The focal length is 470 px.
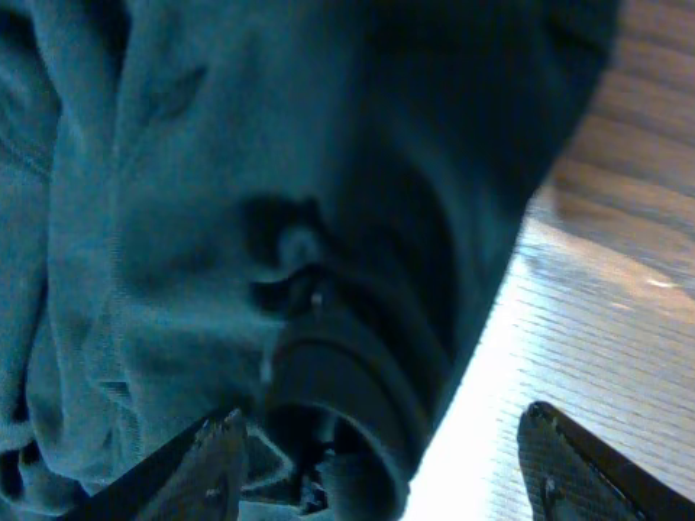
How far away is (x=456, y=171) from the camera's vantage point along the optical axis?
12.4cm

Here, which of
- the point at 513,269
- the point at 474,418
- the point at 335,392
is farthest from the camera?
the point at 474,418

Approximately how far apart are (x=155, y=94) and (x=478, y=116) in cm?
8.3

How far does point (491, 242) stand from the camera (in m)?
0.13

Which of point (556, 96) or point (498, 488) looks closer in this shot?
point (556, 96)

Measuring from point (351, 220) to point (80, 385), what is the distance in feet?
0.35

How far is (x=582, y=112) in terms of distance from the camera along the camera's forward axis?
123 millimetres

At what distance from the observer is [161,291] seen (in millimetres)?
124

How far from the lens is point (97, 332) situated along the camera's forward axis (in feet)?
0.49

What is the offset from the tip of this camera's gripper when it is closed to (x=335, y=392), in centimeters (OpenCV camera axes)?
(-0.9, -0.3, 1.4)

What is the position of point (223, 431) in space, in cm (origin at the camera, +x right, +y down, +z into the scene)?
(-2.2, 3.1, 8.6)

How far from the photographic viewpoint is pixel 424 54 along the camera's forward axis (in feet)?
0.39

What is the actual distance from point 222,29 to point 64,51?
0.05 meters

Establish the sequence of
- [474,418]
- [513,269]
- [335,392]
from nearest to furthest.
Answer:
1. [335,392]
2. [513,269]
3. [474,418]

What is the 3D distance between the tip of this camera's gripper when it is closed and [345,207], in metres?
0.06

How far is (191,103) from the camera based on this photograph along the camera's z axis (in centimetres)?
12.0

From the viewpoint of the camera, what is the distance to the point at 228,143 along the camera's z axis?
0.12 metres

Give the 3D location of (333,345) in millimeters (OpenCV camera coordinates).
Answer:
(-3, 20, 115)

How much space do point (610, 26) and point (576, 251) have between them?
61 mm

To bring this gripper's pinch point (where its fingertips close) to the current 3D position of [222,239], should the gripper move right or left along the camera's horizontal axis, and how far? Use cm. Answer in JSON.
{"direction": "left", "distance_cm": 3.9}

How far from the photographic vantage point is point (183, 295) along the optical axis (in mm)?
124

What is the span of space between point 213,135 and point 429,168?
56mm

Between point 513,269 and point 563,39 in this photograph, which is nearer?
point 563,39

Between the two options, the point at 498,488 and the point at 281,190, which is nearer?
the point at 281,190

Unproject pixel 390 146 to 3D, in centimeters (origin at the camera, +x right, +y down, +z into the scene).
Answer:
(1.1, -3.0, 12.2)

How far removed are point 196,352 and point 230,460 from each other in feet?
0.14

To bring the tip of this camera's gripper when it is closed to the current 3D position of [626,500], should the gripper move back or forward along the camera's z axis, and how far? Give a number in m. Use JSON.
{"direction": "back", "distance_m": 0.039}
